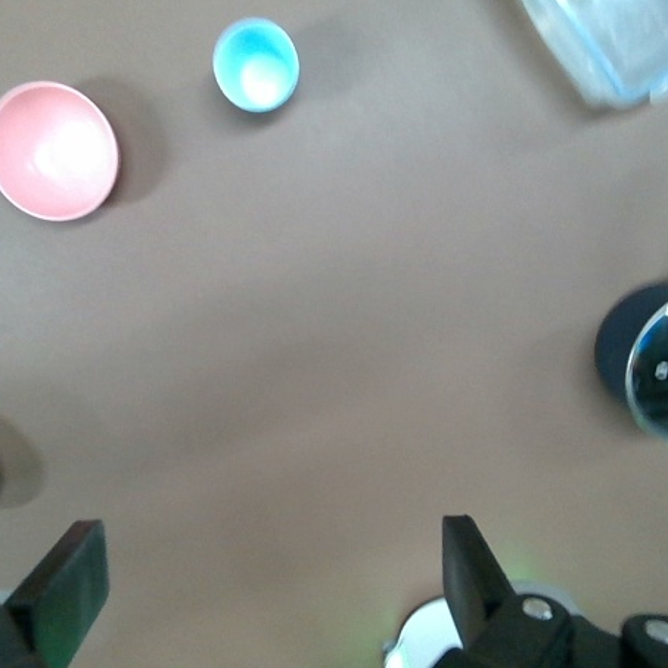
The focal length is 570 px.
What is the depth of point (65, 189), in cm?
62.1
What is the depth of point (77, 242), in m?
0.646
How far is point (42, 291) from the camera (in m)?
0.661
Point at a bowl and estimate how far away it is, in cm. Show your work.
Position in the image: (50, 145)
Edges: (6, 196), (96, 106)
Apparent size = sqrt((96 - 6)^2 + (196 - 106)^2) = 127 px
True size ≈ 13.5 cm
Depth = focal length * true size / apparent size = 570 * 13.5 / 127 = 60.6 cm
